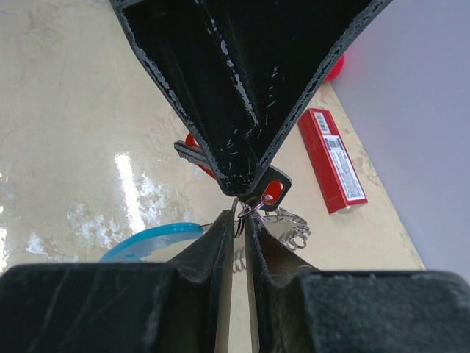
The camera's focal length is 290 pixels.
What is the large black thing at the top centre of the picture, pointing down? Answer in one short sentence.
It is a black, tapered object with a rounded tip and scuffed edges.

How far left/right must the TCP travel to sit in line with the long red box at pixel x=332, y=158? In inches, please. Answer in JSON. Count left as positive.
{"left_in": -6}

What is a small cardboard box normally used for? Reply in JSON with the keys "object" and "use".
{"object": "small cardboard box", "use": "packaging and storing items"}

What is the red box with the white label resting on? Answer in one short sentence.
The red box is resting on a light-coloured, shiny surface.

Distance of the point at pixel x=272, y=193 from the gripper fingertips? In inches, please. Answer in JSON.
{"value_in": 1}

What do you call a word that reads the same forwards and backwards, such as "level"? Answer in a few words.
A palindrome

the depth at the long red box at pixel x=332, y=158? In inches, please. Answer in JSON.
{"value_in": 19}

